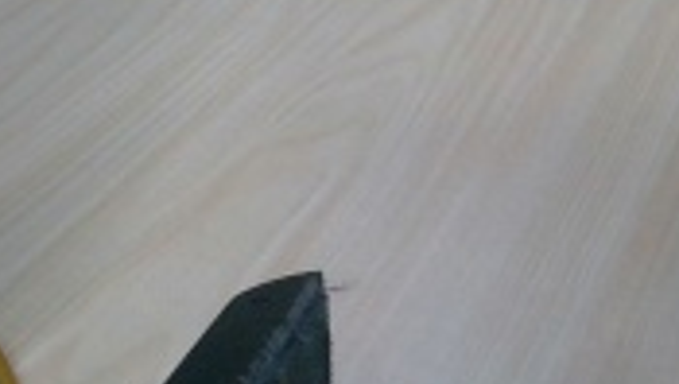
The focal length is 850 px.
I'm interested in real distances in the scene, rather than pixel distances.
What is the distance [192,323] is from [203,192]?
0.178ft

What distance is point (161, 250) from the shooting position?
25.6cm

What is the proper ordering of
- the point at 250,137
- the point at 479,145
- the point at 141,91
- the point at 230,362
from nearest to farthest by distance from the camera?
the point at 230,362
the point at 479,145
the point at 250,137
the point at 141,91

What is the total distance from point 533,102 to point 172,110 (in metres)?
0.124

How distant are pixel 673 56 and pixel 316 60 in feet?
0.423

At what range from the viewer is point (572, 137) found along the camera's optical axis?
0.873 ft

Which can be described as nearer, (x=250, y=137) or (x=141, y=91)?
(x=250, y=137)

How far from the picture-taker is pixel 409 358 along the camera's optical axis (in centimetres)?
21.0

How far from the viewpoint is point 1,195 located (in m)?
0.287

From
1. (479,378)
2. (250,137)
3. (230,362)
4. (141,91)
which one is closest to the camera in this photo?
(230,362)

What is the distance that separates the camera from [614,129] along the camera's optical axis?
26.6 centimetres

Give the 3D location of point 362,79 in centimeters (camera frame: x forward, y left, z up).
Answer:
(30.8, -1.0, 3.9)

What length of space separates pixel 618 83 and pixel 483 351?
124 millimetres

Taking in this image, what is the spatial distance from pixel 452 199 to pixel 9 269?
0.129 metres

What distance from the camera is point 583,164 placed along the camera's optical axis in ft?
0.839

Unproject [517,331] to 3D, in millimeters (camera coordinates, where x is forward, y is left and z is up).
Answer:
(211, -46, -36)

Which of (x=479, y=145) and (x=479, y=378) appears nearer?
(x=479, y=378)

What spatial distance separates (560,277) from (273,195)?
0.093 m

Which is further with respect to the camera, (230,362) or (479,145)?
(479,145)

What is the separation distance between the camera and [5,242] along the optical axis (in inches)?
10.60

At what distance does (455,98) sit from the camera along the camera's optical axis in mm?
291

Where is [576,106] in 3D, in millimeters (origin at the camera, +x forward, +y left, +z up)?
(279, -80, 29)

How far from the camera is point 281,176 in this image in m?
0.273
